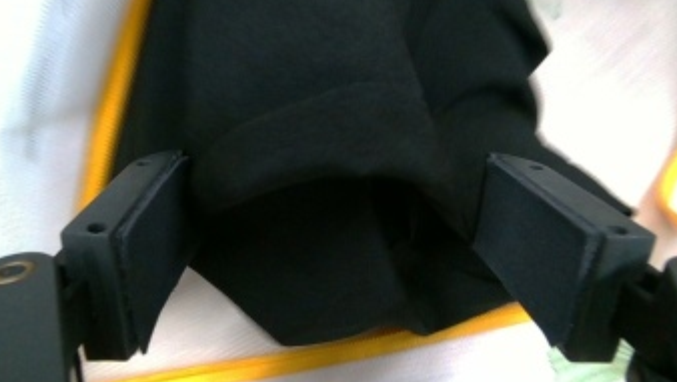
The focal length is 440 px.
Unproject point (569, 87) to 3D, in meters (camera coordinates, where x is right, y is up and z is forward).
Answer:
(0.094, 0.043, 0.184)

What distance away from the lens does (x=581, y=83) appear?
0.609 feet

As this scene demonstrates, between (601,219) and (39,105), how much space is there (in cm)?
18.1

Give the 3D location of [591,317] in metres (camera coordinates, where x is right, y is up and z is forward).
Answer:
(0.041, -0.021, 0.075)

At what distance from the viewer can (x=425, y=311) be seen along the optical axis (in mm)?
131

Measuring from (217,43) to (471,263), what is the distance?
0.302 feet

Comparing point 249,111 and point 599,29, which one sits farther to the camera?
point 599,29

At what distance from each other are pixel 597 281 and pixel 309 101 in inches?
2.39

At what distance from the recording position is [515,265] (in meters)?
0.09

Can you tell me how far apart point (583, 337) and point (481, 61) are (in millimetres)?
121

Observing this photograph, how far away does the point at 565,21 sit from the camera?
7.79 inches

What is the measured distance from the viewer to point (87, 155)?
0.505 feet

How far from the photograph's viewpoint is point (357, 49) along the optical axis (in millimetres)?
94

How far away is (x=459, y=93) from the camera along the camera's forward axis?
0.17 metres

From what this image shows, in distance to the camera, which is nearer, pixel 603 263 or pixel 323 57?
pixel 603 263

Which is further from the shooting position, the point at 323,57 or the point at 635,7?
the point at 635,7

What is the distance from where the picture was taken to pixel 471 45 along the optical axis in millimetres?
172

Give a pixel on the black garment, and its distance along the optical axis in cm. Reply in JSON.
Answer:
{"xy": [331, 71], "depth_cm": 9.3}
